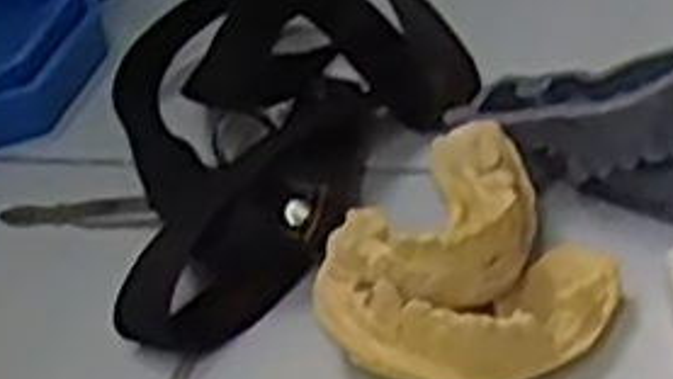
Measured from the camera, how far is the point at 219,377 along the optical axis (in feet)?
1.139

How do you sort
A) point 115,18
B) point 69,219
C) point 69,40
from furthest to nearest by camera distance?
1. point 115,18
2. point 69,40
3. point 69,219

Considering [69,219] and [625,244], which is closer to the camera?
[625,244]

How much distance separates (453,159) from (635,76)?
53mm

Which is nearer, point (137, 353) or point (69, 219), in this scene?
point (137, 353)

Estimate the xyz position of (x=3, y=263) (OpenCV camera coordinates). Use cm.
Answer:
(-8.9, 2.0, 39.3)

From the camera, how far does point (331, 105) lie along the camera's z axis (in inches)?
16.51

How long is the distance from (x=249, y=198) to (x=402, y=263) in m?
0.057

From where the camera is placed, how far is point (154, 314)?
0.352 meters

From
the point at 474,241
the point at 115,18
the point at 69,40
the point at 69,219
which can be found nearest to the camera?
the point at 474,241

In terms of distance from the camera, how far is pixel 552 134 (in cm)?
37.2

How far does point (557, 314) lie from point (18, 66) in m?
0.195

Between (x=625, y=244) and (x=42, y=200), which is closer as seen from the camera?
(x=625, y=244)

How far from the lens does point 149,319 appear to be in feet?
1.159

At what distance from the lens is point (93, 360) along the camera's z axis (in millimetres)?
358

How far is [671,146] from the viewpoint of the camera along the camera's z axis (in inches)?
14.24

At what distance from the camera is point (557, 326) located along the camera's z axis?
33.1 cm

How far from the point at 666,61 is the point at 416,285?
0.095m

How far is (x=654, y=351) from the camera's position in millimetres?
336

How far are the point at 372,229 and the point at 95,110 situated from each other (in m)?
0.125

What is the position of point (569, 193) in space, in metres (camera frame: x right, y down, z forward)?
(0.062, 0.001, 0.382)

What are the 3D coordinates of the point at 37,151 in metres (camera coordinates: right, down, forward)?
(-0.089, -0.011, 0.437)

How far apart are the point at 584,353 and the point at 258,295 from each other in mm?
84
